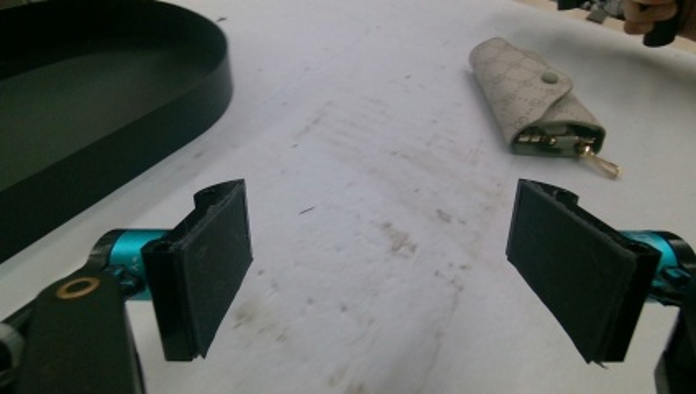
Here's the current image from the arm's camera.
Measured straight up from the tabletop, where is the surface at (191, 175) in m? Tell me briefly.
Measured up from the tabletop, the surface at (191, 175) is at 0.000 meters.
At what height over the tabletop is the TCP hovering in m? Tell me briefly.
To bring its tips level with the tabletop, the hand must descend 0.052 meters.
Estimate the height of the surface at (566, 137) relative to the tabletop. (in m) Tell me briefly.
Relative to the tabletop, the height of the surface at (566, 137) is 0.017 meters.
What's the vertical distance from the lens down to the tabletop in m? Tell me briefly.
The lens's height over the tabletop is 0.139 meters.
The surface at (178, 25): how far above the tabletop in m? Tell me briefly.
The surface at (178, 25) is 0.020 meters above the tabletop.
